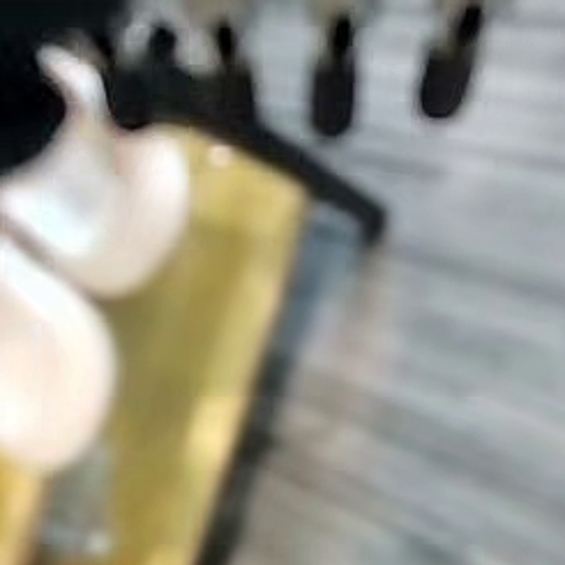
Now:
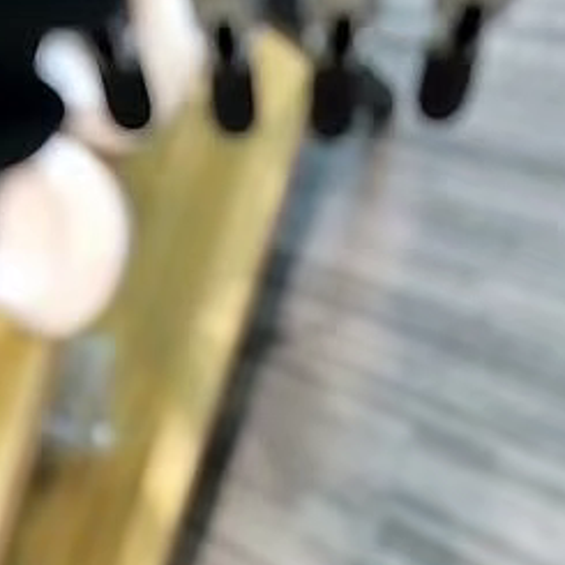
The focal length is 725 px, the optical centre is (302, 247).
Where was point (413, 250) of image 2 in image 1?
[405, 361]
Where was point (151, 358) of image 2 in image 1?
[149, 467]
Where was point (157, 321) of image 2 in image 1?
[157, 430]
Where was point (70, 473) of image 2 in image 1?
out of view
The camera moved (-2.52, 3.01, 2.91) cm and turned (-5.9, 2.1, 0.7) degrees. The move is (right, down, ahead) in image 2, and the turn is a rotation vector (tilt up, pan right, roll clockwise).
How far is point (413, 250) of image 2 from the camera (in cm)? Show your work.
Match in image 1: (405, 361)
Lens distortion: small
Corrected for the turn = (405, 361) rotated by (5.9, -2.1, -0.7) degrees = (378, 284)
Disparity in x = 378 - 413 = -35 px
Pixels from centre = 378 - 302 = 76 px
Depth = (focal length · move right - pixels from centre · move ahead) / disparity = (725 · (-2.52) - 76 · 2.91) / (-35) = (-1827 - 221.16) / (-35) = -2048.16 / (-35) = 58.5 cm
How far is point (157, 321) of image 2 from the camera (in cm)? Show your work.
Match in image 1: (157, 430)
Lens distortion: small
Corrected for the turn = (157, 430) rotated by (5.9, -2.1, -0.7) degrees = (134, 355)
Disparity in y = 355 - 321 = 34 px
Pixels from centre = 355 - 247 = 108 px
Depth = (focal length · move down - pixels from centre · move ahead) / disparity = (725 · 3.01 - 108 · 2.91) / 34 = (2182.25 - 314.28) / 34 = 1867.97 / 34 = 54.9 cm
